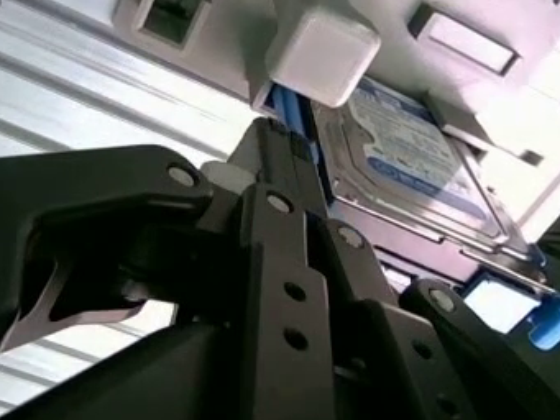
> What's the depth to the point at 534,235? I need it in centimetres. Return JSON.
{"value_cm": 43.7}
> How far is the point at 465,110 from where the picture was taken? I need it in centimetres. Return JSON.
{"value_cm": 37.4}
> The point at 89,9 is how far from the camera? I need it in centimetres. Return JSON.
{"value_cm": 33.5}
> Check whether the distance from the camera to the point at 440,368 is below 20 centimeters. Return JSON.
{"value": true}
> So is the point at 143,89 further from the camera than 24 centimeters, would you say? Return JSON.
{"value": true}
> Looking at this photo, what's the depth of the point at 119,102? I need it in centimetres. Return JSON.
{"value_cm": 36.6}
